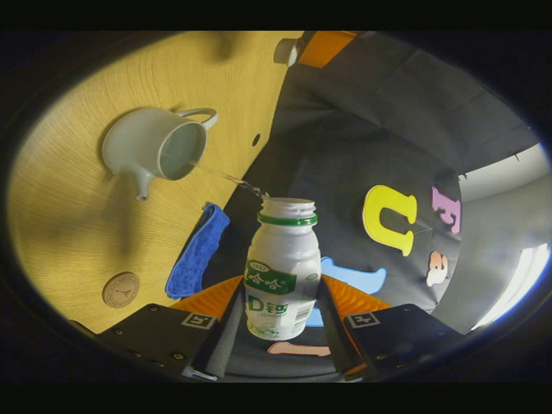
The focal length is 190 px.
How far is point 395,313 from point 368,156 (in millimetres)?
752

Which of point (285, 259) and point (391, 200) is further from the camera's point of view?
point (391, 200)

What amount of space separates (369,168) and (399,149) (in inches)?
8.13

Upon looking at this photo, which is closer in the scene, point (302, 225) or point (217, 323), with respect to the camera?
point (217, 323)

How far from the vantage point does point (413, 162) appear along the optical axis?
666 mm

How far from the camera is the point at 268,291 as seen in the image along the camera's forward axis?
113 millimetres

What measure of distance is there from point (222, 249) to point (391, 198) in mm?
646

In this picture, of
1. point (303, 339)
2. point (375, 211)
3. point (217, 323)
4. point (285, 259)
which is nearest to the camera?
point (217, 323)

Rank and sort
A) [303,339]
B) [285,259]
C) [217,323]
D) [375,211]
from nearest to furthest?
1. [217,323]
2. [285,259]
3. [303,339]
4. [375,211]

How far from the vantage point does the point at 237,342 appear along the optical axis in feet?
1.299

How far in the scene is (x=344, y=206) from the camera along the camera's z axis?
0.666 m

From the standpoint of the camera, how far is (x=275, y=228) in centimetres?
11.3

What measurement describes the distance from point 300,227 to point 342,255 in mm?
526

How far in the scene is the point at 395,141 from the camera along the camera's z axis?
2.200ft

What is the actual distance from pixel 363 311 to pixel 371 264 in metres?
0.570

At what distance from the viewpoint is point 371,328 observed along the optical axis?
6.0 centimetres

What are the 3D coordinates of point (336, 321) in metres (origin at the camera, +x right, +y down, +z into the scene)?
(0.032, 0.066, 0.077)

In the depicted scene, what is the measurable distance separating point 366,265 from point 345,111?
0.726 meters

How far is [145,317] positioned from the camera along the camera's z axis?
0.060m

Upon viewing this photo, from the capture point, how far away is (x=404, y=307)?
0.232 feet

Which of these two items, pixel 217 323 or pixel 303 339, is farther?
pixel 303 339

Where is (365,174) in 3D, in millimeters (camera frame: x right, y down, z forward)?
(355, -154, 683)

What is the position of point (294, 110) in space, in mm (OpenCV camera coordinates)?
(74, -454, 686)
